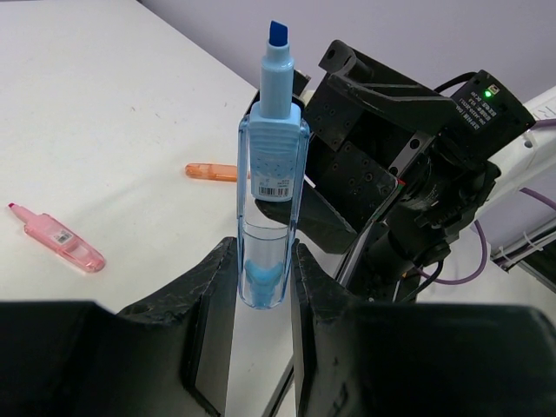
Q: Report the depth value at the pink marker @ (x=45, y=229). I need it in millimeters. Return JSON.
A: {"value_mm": 339}
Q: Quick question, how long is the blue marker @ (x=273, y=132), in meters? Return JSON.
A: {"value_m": 0.111}
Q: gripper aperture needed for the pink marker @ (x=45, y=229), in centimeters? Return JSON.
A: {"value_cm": 2.5}
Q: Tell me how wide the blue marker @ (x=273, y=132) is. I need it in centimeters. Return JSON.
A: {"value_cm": 2.5}
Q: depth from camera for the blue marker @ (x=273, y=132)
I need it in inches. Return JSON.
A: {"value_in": 4.7}
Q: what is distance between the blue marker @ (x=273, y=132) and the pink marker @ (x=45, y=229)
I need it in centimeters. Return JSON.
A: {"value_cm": 32.2}
